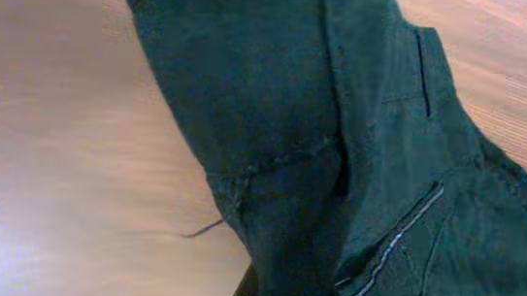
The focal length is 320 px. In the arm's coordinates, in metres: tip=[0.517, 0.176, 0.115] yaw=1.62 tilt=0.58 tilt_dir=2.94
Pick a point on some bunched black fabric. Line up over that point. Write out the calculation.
Bunched black fabric: pixel (366, 146)
Where the gripper would land: (257, 227)
Error right in the image ≈ 0.079 m
Error up in the image ≈ 0.058 m
Image right, in the arm's axes = (cos(yaw), sin(yaw)) = (cos(1.62), sin(1.62)) = (-0.049, 0.999)
Image up, in the arm's axes = (-sin(yaw), cos(yaw)) = (-0.999, -0.049)
Move = error right × image right + error up × image up = 0.079 × (-0.049, 0.999) + 0.058 × (-0.999, -0.049) = (-0.062, 0.076) m
Target = tip + move = (0.517, 0.176) + (-0.062, 0.076) = (0.455, 0.252) m
Length of the move = √((-0.062)² + 0.076²) = 0.098 m
Lined up before moving (within 0.02 m)? 0.098 ≥ 0.02, so no
